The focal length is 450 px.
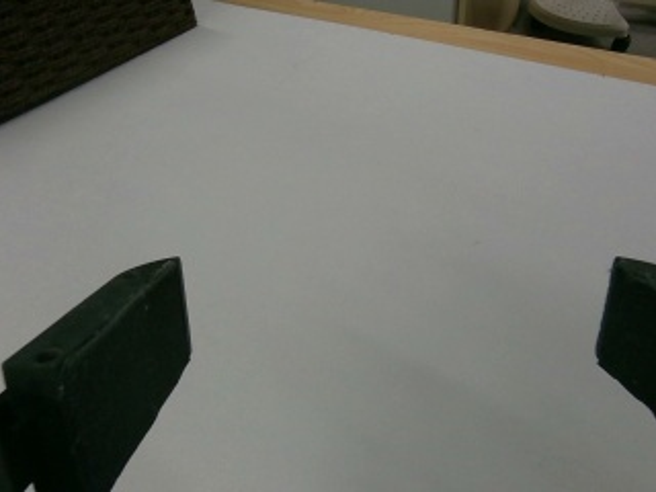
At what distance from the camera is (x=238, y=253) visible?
0.849 ft

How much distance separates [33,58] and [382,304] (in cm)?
37.9

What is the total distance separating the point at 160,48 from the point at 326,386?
0.430 metres

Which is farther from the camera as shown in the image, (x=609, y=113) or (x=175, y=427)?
(x=609, y=113)

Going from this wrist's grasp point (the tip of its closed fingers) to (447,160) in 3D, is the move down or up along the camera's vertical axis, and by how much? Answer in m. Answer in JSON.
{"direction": "up", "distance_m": 0.063}

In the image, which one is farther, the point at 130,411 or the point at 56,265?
the point at 56,265

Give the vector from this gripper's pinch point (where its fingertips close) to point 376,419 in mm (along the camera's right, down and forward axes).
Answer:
(5, 65, 71)

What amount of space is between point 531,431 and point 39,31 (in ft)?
1.538

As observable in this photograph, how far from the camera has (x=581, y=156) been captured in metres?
0.280

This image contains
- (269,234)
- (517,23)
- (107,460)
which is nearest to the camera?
(107,460)

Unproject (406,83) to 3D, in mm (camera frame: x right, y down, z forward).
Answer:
(67, -137, 371)

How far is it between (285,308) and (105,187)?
0.581ft

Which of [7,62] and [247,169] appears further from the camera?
[7,62]

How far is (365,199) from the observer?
27.7 centimetres

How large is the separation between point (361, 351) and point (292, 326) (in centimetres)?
3.7

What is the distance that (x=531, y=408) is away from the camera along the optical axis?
17.7cm

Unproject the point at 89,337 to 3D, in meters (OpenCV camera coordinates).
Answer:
(-0.034, 0.013, 0.065)

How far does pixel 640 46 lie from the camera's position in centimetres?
151.9

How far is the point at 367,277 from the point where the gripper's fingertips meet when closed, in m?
0.123

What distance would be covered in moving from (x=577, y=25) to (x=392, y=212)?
1.698m

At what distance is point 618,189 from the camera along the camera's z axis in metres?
0.256

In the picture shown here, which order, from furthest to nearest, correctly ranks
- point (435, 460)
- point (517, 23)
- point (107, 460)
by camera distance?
point (517, 23)
point (435, 460)
point (107, 460)

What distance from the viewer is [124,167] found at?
0.333 meters

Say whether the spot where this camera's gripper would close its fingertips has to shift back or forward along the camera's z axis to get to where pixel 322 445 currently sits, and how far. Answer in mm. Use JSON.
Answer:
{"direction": "forward", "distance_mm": 67}

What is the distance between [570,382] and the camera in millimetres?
182

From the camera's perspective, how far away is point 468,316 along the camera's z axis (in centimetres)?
21.0

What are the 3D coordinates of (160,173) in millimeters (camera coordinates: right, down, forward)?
(-118, -52, 322)
